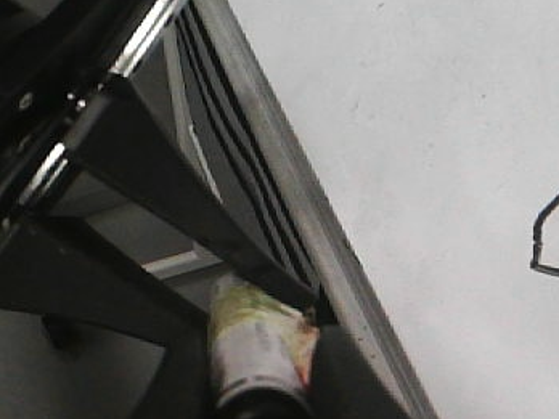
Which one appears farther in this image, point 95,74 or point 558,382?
point 558,382

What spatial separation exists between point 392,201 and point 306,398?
0.709 feet

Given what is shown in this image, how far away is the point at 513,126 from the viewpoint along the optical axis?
27.5 centimetres

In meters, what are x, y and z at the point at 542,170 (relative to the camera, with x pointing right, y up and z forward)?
(0.087, 0.013, 0.264)

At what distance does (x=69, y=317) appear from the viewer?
0.589ft

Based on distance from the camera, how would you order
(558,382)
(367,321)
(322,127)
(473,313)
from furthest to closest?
1. (322,127)
2. (367,321)
3. (473,313)
4. (558,382)

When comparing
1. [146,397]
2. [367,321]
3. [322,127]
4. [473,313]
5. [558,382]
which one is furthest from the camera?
[322,127]

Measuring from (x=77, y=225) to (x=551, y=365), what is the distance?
15.3 cm

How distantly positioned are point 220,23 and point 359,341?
0.662 feet

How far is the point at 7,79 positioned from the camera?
172 millimetres

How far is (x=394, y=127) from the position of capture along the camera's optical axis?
316mm

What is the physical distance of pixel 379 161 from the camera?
32.0 cm

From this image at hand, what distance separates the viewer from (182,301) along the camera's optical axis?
189mm

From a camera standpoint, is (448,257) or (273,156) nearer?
(448,257)

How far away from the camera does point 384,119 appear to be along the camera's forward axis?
0.322 metres

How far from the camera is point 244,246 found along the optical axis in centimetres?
18.1

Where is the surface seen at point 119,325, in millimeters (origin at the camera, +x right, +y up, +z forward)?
(-37, -27, 181)

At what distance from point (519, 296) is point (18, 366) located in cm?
118.1

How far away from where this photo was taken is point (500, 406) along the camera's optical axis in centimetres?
26.2

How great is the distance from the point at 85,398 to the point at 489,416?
1098 millimetres

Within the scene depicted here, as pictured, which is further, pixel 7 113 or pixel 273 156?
pixel 273 156

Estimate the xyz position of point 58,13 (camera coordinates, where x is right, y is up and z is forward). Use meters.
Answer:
(-0.052, 0.046, 0.182)

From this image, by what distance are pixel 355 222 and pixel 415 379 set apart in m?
0.069
